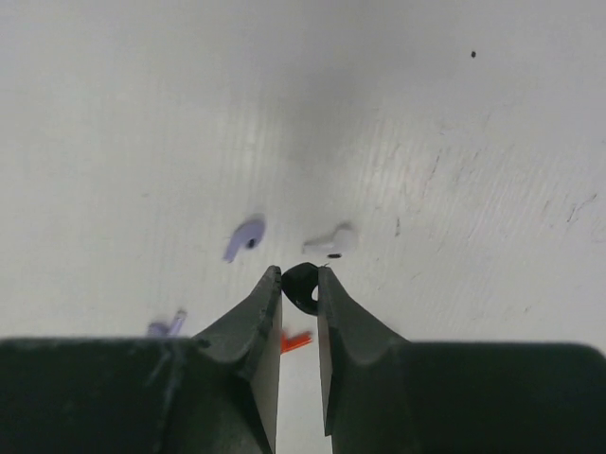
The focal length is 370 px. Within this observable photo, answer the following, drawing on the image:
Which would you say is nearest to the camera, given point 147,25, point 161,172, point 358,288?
point 147,25

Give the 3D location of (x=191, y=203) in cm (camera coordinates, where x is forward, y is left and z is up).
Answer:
(21.7, 6.6, 1.5)

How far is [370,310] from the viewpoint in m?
0.241

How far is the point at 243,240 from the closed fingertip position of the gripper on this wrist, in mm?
80

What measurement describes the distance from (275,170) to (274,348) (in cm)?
13.3

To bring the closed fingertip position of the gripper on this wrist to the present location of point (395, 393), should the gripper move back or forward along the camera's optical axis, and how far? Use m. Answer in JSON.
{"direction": "back", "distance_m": 0.111}

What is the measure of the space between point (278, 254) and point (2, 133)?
17.0 cm

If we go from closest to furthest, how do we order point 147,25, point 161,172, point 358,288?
point 147,25 < point 161,172 < point 358,288

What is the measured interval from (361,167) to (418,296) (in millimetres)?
93

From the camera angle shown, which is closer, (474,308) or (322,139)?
(322,139)

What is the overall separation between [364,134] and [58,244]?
199mm

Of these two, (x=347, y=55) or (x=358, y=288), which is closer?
(x=347, y=55)

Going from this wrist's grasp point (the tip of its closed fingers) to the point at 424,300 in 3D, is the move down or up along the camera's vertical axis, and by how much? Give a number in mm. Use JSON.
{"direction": "down", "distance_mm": 28}

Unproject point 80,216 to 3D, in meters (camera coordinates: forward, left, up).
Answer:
(0.222, 0.136, 0.008)

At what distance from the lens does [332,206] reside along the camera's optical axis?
21.5cm

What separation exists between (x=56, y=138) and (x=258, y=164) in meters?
0.115

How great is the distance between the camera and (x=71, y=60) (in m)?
0.189

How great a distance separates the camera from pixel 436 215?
21.5cm

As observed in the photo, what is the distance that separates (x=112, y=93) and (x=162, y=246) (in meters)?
0.091

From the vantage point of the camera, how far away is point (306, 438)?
0.286 metres

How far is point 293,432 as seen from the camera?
11.20 inches

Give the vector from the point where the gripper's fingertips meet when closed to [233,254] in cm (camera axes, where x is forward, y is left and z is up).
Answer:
(7.8, 4.2, 0.2)

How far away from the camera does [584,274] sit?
0.227 m

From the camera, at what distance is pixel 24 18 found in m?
0.183

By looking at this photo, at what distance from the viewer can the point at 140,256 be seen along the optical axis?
0.757 ft

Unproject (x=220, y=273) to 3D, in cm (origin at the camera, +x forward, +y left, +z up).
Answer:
(23.4, 5.3, -2.8)
